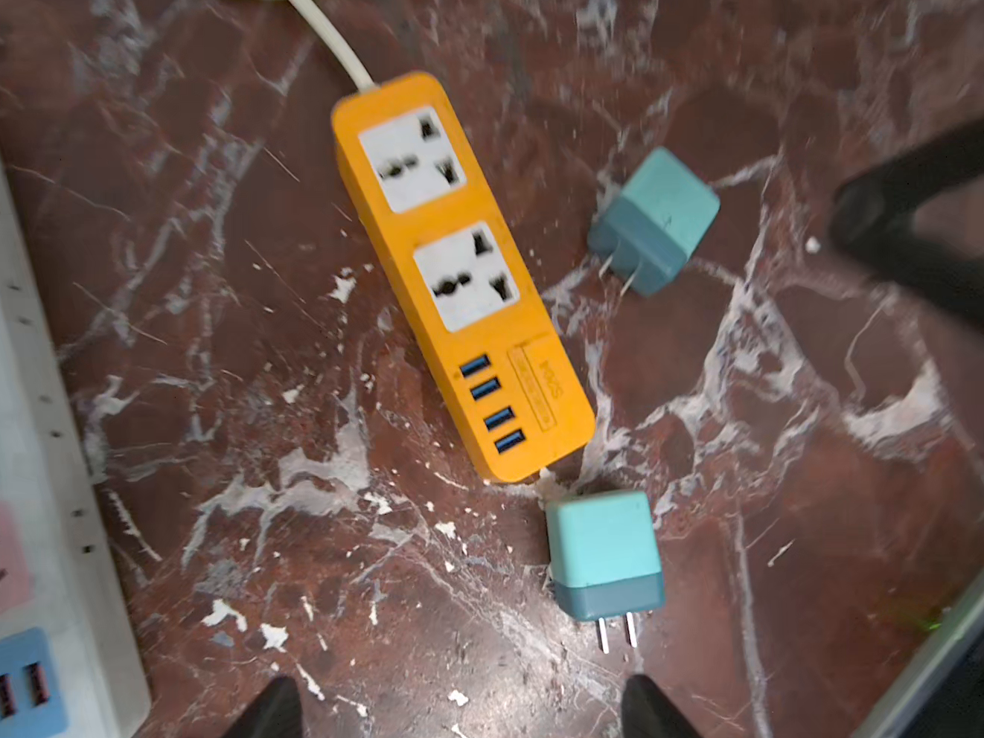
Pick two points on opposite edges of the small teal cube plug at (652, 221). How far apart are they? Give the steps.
Actual size ≈ 4.0 cm
Opposite edges: (619, 195), (692, 253)
Apparent size = √((692 - 619)² + (253 - 195)²) = 93 px
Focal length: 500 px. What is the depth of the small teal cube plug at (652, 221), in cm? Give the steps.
Depth = focal length · actual size / apparent size = 500 · 4.0 / 93 = 21.5 cm
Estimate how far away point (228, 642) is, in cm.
20.6
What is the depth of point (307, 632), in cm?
21.1
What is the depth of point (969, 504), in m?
0.265
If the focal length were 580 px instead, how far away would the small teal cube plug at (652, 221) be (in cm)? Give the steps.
Depth = focal length · actual size / apparent size = 580 · 4.0 / 93 = 24.9 cm
